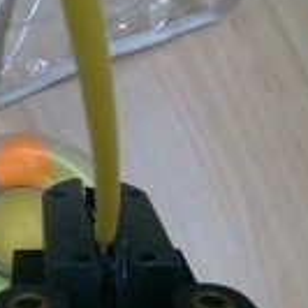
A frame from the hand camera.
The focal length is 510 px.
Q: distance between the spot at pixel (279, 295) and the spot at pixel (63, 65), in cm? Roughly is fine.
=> 24 centimeters.
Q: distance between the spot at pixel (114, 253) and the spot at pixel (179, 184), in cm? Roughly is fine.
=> 30 centimeters.
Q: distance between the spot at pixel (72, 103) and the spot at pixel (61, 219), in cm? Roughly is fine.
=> 28 centimeters.
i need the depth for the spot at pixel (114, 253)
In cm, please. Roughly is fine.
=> 9 centimeters.
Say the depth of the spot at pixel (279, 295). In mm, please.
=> 405 millimeters.
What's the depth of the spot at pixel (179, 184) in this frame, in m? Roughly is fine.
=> 0.39 meters.
